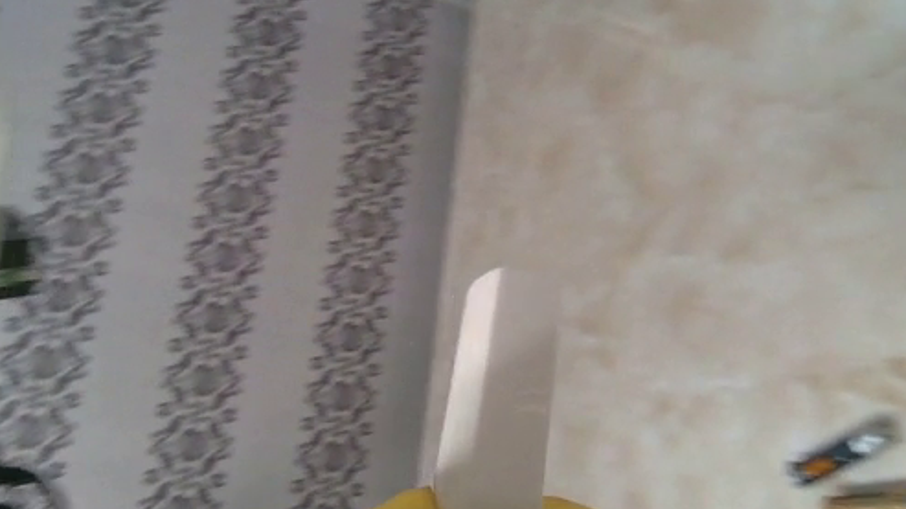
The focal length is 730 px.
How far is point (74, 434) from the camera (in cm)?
63.0
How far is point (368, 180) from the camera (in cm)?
76.8
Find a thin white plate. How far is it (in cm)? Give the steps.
Position in the image: (497, 384)
Edges: (443, 421), (547, 432)
Size in pixels = √((547 − 443)² + (432 − 421)²) = 105 px
True size ≈ 1.3 cm
Depth = focal length × true size ÷ size in pixels = 730 × 1.3 ÷ 105 = 9.0 cm
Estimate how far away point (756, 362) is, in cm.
30.7
